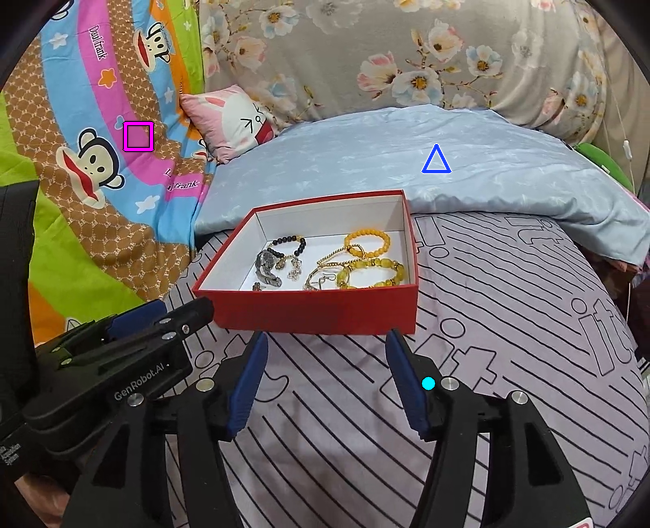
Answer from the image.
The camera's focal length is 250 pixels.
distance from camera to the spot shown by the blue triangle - 18.6 inches.
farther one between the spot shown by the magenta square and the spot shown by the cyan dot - The spot shown by the magenta square.
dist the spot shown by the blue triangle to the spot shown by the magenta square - 29.9 inches.
